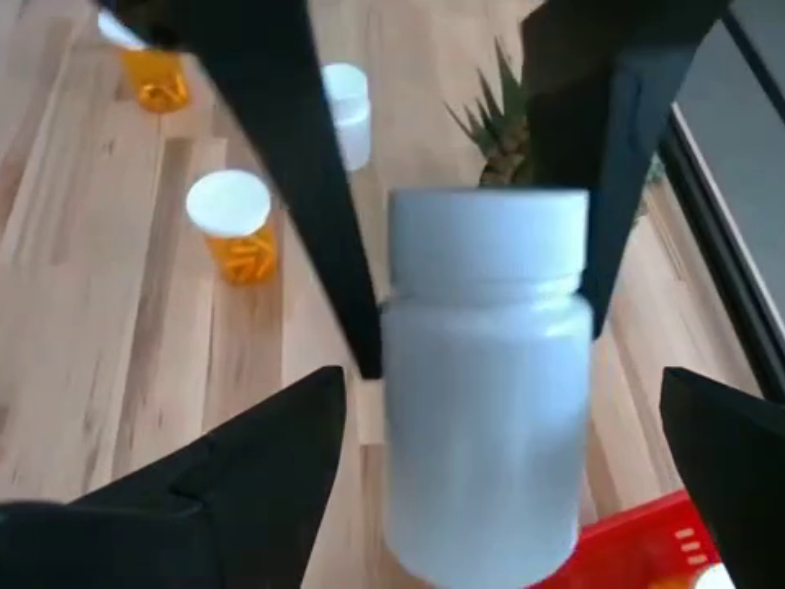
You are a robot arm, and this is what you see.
Operator: If the robot finishes with the white pill bottle near (486,313) and moves on to the round white cap near (228,197), is its sideways motion in the image to the right or left?
Robot: left
Operator: Suppose the camera were aimed squarely at the white pill bottle near (486,313). Which way, left or right, should it pan to center the round white cap near (228,197)?
Robot: left
Operator: Making a collage where they overlap and the real depth order is kept, which of the white pill bottle near (486,313) or the round white cap near (228,197) goes behind?
Robot: the round white cap
